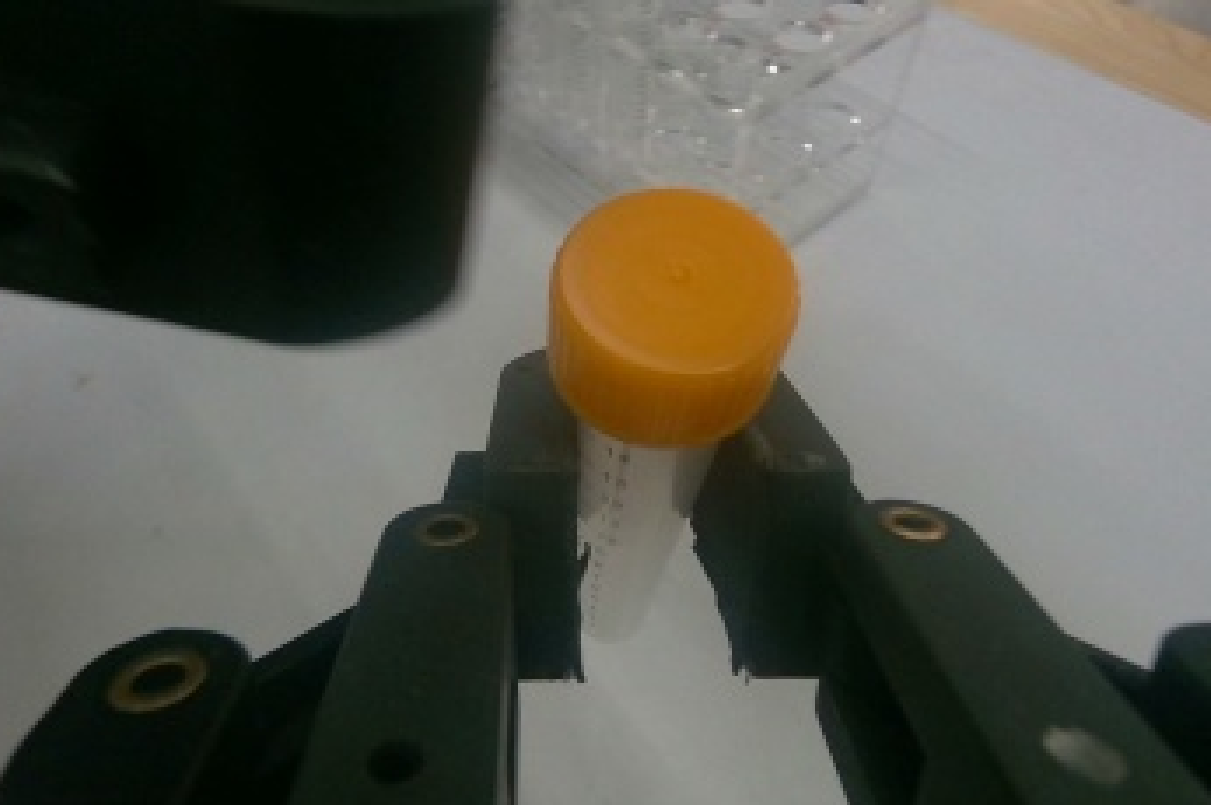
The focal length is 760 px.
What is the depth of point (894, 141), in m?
0.303
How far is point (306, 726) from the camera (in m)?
0.068
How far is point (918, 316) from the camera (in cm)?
25.4
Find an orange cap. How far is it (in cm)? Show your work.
Location: (677, 278)
Edge pixels: (673, 190), (673, 446)
Size in the image = 446 - 190 = 256 px
True size ≈ 2.5 cm
Depth = focal length * true size / size in the image = 760 * 2.5 / 256 = 7.4 cm
